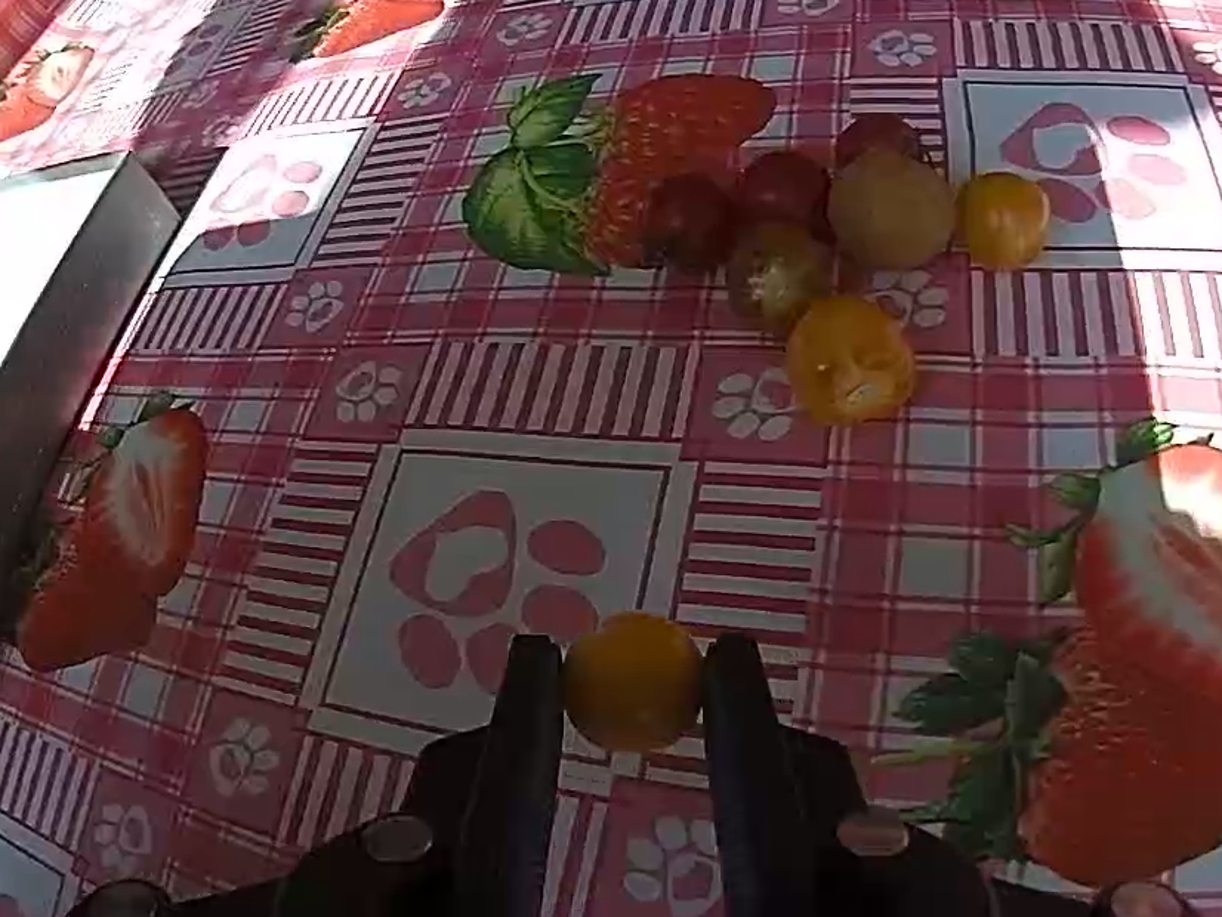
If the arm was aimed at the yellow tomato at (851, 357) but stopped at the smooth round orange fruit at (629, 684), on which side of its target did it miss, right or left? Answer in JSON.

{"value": "left"}

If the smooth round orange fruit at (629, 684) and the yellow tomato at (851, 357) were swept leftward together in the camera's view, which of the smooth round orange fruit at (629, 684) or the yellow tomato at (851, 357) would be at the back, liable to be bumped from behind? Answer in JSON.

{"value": "the yellow tomato"}

